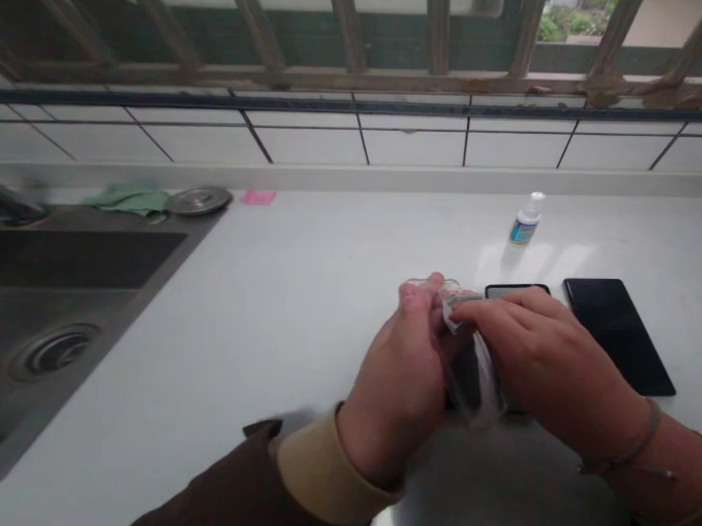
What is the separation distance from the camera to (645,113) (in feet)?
1.02

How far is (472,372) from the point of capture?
0.30 meters

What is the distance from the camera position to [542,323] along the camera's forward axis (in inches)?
8.34

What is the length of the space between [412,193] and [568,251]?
0.837 feet

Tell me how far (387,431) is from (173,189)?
1.859ft

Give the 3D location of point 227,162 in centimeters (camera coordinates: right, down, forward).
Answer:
(-18.4, -21.4, 56.6)

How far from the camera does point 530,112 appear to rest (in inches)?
13.88

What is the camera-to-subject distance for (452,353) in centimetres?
29.9

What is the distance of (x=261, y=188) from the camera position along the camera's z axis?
0.57 m

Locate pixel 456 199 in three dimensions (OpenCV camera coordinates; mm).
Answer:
(154, -125, 456)

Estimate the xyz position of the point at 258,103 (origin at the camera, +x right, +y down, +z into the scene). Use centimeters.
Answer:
(-11.6, -27.7, 44.6)

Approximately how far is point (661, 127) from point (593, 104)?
12.1cm

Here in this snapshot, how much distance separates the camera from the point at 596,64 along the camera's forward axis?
0.957 feet

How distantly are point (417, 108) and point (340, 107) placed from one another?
0.10 metres

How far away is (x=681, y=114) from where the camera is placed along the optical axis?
298 millimetres

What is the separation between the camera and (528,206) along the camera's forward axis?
345 mm
